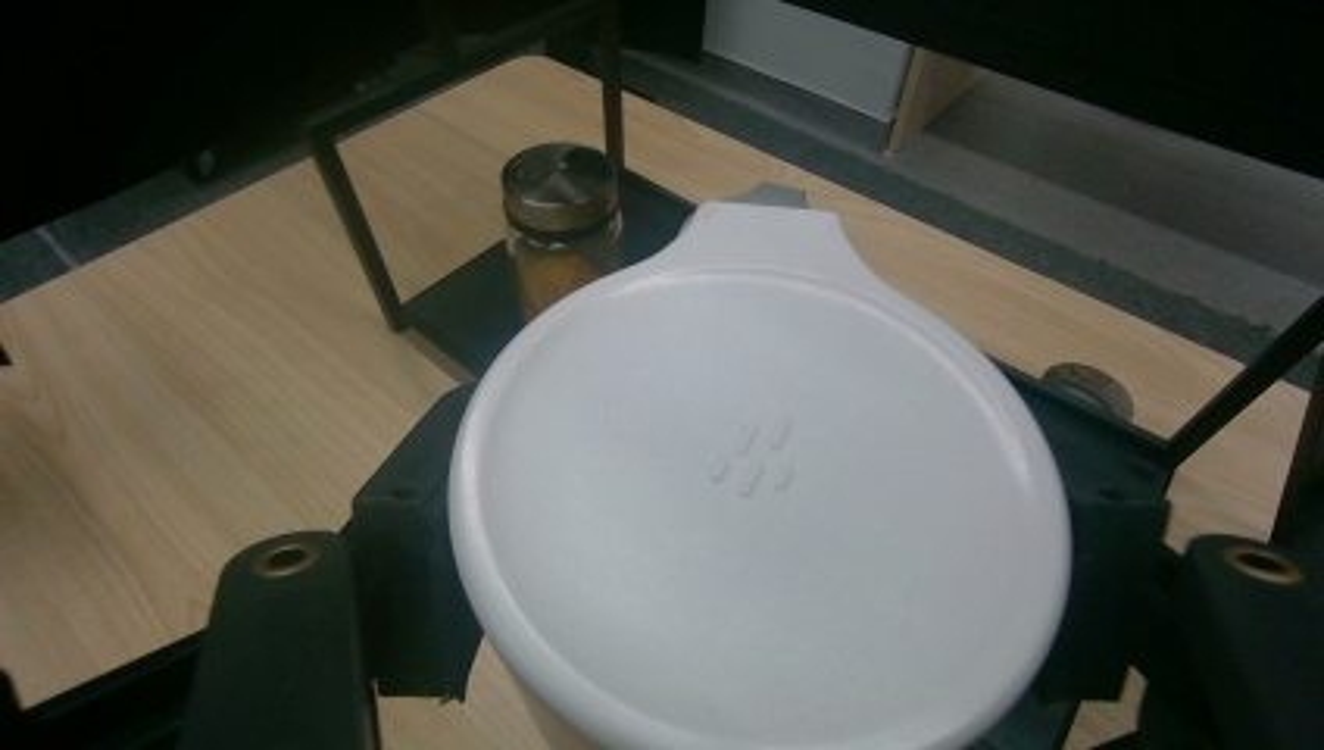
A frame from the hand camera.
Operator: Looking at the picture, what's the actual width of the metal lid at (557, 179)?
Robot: 5.4 centimetres
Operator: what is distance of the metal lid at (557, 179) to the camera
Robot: 32.9 centimetres
